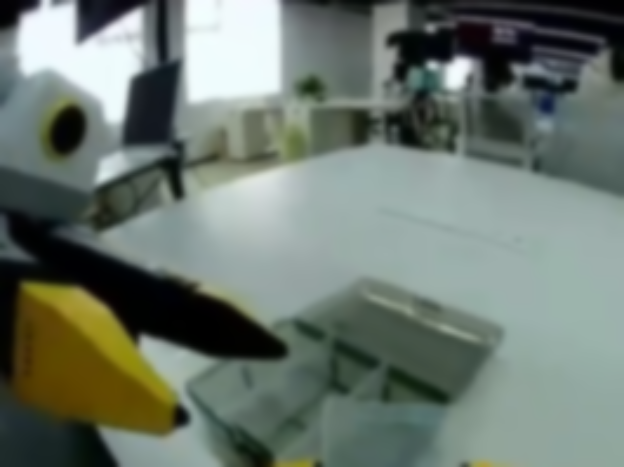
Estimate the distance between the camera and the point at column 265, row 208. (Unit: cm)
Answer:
76.0 cm
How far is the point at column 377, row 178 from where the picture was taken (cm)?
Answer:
92.6 cm
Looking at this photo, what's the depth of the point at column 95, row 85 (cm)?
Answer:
363.4 cm
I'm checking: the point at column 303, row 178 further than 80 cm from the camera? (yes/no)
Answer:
yes
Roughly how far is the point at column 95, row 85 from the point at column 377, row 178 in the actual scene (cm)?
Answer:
420.8 cm
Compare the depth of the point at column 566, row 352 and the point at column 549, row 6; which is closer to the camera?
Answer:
the point at column 566, row 352
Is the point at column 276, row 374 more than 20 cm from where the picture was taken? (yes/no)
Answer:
yes
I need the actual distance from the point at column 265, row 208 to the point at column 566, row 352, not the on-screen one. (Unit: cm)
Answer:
60.1 cm
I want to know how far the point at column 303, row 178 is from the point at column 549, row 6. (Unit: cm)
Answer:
589.2 cm
